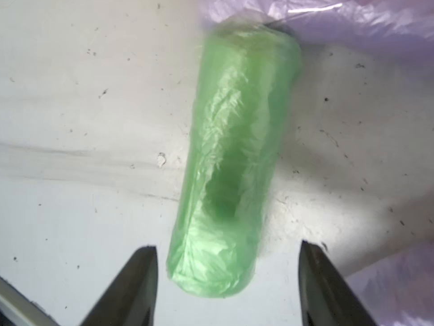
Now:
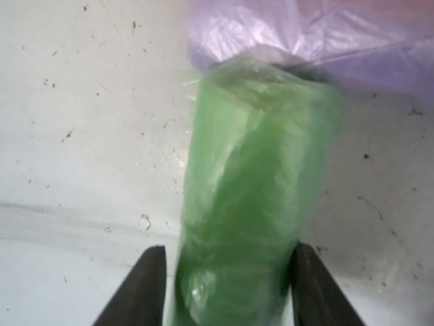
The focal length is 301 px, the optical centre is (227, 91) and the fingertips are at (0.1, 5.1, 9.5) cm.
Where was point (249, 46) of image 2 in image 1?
[239, 10]
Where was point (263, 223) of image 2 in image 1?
[247, 128]
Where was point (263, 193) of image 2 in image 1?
[248, 108]
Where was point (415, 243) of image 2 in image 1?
[361, 164]
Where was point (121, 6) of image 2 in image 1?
out of view
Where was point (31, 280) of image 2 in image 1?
[67, 213]
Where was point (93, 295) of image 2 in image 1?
[118, 222]
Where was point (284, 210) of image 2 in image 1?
[262, 120]
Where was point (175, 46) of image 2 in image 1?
[189, 21]
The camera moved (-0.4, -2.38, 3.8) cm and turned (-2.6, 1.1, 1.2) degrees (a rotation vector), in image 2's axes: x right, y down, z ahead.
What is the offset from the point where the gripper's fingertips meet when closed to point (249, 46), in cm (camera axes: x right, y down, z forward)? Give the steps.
Match in image 1: (239, 10)
Lens distortion: small, but non-square pixels can throw off triangulation
Depth by eye ≈ 8.0 cm
Right of the camera = (x - centre x) · depth / focal length = (249 - 227) · 8.0 / 301 = 0.6 cm
Down from the camera = (y - centre y) · depth / focal length = (46 - 91) · 8.0 / 301 = -1.2 cm
From the fingertips = (right, down, depth) - fingertips = (0.6, -1.2, 8.0) - (0.1, 5.1, 9.5) = (0.5, -6.3, -1.5) cm
Between the fingers? no
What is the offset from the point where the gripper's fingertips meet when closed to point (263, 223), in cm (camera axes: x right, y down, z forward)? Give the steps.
Match in image 1: (247, 128)
Lens distortion: small
With the camera's turn undone = (247, 128) rotated by (2.6, -1.1, -1.2) degrees = (242, 114)
Shift in y = 114 - 223 = -109 px
Pixels from centre = 114 - 91 = 23 px
Depth = (focal length · move down - pixels from centre · move ahead) / shift = (301 · (-2.38) - 23 · 3.8) / (-109) = (-716.38 - 87.4) / (-109) = -803.78 / (-109) = 7.4 cm
Right of the camera ≈ 0.9 cm
Down from the camera ≈ 3.0 cm
From the fingertips = (right, down, depth) - fingertips = (0.9, 3.0, 7.4) - (0.1, 5.1, 9.5) = (0.8, -2.1, -2.1) cm
Between the fingers? no
